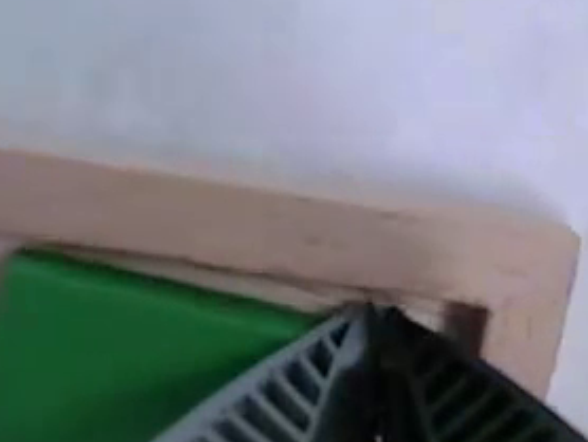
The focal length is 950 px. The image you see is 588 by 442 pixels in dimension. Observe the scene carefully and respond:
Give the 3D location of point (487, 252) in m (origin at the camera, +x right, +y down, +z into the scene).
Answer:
(0.022, 0.004, 0.110)

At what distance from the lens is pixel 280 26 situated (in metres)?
0.110

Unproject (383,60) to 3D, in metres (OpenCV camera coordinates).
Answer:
(0.010, -0.019, 0.110)

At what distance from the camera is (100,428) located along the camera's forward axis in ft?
0.384

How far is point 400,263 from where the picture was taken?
11.1 cm

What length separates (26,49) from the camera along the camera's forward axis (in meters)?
0.113

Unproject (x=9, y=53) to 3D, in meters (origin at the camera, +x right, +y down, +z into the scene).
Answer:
(-0.032, -0.019, 0.114)

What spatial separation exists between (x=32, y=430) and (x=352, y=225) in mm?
44

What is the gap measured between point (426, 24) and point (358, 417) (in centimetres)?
4.6

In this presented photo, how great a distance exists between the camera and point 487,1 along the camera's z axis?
107mm

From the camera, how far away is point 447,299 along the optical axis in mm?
112

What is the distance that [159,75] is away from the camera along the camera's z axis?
0.113 meters

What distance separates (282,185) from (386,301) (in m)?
0.020

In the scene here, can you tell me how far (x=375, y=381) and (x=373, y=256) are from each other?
0.017 meters

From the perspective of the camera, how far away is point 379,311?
118 mm

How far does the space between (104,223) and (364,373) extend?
0.035 m

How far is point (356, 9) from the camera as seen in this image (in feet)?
0.356
